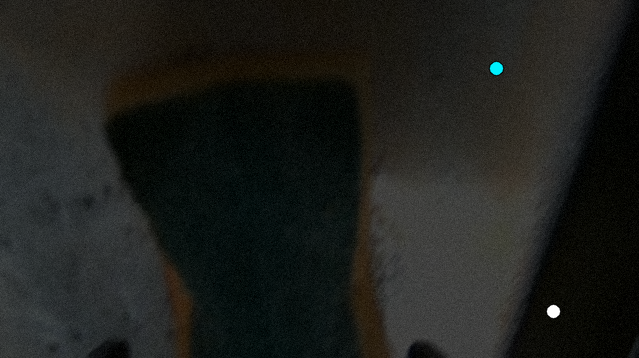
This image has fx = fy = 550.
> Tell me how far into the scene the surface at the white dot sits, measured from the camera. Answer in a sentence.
The distance from the camera to the surface at the white dot is 14.3 cm.
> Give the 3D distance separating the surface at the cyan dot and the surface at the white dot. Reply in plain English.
Straight-line distance, the surface at the cyan dot to the surface at the white dot: 6.3 cm.
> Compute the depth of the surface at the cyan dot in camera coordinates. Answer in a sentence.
The camera sees the surface at the cyan dot at a depth of 12.5 cm.
